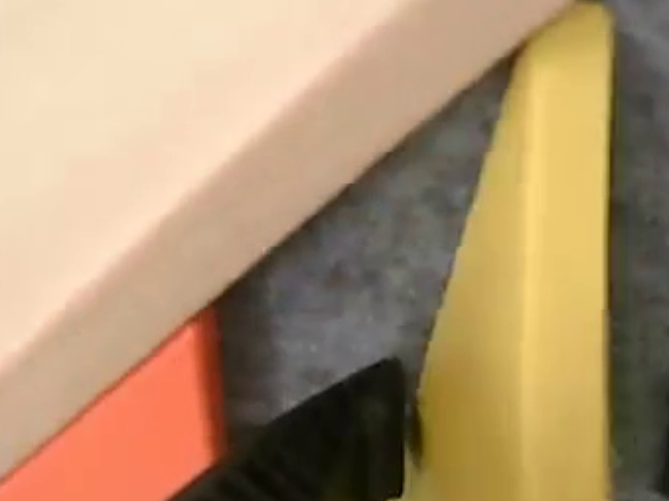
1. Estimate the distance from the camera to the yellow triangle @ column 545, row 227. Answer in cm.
About 9.5 centimetres.
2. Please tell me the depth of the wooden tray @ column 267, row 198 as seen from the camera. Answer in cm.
About 10.6 centimetres.
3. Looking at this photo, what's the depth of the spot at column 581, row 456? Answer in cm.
About 9.5 centimetres.
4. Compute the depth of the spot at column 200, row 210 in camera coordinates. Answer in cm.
About 10.9 centimetres.
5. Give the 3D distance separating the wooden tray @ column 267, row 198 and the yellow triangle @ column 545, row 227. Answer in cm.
About 3.3 centimetres.
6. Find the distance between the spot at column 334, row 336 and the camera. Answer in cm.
About 11.8 centimetres.
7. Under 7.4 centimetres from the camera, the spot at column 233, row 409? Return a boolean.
False
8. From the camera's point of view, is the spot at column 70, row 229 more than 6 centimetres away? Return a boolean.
True
